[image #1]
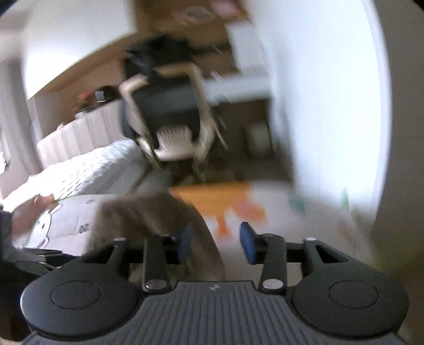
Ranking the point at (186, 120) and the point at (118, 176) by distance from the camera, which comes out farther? the point at (186, 120)
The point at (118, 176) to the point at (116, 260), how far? 87.9 cm
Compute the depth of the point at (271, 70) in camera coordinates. 117.0 cm
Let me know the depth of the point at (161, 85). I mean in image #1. 89.7 cm
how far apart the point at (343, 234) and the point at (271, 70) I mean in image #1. 129.4 cm
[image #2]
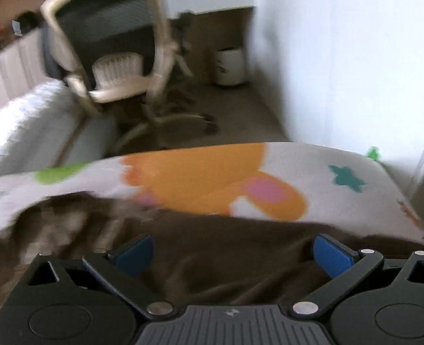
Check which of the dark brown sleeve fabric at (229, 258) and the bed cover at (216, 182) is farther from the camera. the bed cover
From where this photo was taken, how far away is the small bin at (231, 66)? 154.6 cm
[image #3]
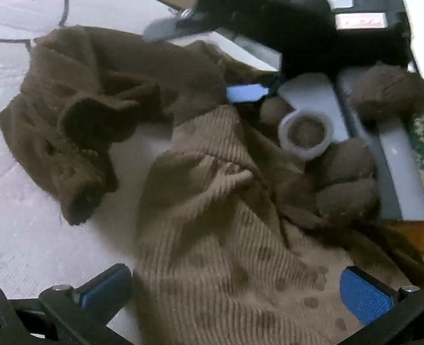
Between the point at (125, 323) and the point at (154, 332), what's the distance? 1.4 cm
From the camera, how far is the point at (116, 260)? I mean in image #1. 6.7 cm
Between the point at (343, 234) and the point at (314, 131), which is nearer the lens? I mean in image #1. the point at (343, 234)
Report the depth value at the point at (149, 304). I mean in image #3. 14.2 cm
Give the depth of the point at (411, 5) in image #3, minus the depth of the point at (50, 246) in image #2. 66.6 cm
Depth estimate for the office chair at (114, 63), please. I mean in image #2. 80.1 cm
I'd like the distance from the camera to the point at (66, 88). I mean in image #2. 83.1 cm
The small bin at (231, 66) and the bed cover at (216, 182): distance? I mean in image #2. 152.7 cm
